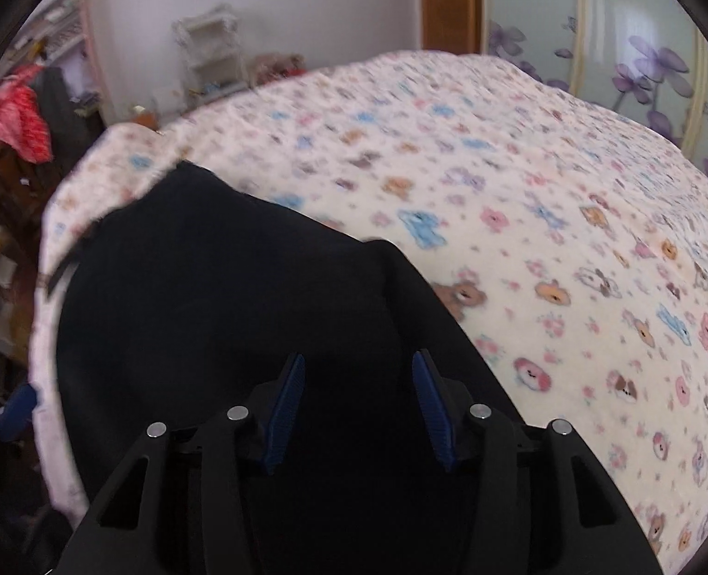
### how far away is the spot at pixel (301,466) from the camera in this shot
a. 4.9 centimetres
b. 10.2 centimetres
b

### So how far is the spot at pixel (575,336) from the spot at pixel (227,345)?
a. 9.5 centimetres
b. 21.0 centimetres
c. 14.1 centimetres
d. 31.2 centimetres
b

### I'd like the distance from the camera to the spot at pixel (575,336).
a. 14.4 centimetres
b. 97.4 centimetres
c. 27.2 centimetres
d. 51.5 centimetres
a

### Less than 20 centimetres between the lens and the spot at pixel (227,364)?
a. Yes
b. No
a

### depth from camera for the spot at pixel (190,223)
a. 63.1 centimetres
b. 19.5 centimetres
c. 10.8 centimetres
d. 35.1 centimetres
b

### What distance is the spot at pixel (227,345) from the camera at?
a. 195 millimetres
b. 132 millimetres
b

